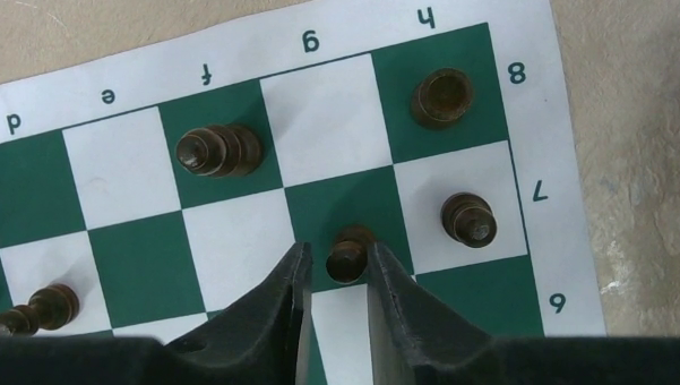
Prompt: Guess how far the spot at pixel (100, 256) is from the lens. Answer in millimeters. A rough figure will do.
Response: 175 mm.

Prompt: Can you tell how far the spot at pixel (173, 22) is from the camera? Answer in millimeters. A rough figure will do.
Response: 166 mm.

Prompt: distance camera the spot at pixel (28, 270)
Answer in millimeters. A rough figure will do.
Response: 179 mm.

Prompt: Please tell me the depth of the spot at pixel (204, 102) as seen from the camera. Answer in millimeters. A rough figure will do.
Response: 166 mm.

Prompt: In this picture, how far from the camera is the spot at pixel (242, 8)? Answer in millimeters. A rough figure will do.
Response: 163 mm.

Prompt: Work out how far the spot at pixel (435, 159) is from the camera's viewpoint. Answer in millimeters. A rough figure will do.
Response: 158 mm.

Prompt: how about the spot at pixel (441, 49), is it farther than 100 mm from the camera
(Y/N)
Response: Y.

